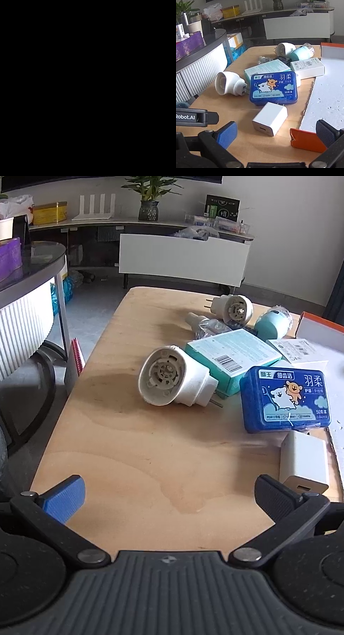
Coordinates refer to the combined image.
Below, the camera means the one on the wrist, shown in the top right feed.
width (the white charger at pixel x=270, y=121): 44 mm.
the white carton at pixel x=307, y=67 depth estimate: 355 mm.
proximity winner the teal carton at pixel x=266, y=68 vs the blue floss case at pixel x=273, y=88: The blue floss case.
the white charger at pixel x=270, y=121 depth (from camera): 229 mm.
